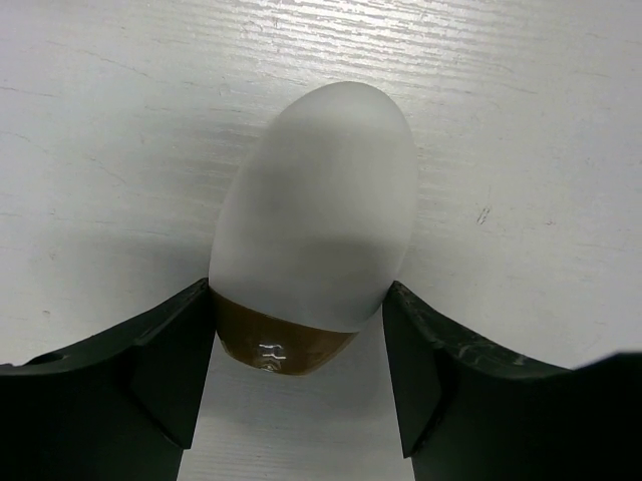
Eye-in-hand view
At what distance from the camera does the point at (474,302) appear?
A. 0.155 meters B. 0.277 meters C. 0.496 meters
A
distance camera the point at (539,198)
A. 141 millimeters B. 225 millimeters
A
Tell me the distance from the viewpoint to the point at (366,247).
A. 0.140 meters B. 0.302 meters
A
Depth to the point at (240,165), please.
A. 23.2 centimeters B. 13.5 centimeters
B
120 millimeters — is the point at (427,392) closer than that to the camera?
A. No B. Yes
B
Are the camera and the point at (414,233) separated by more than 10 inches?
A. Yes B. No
B
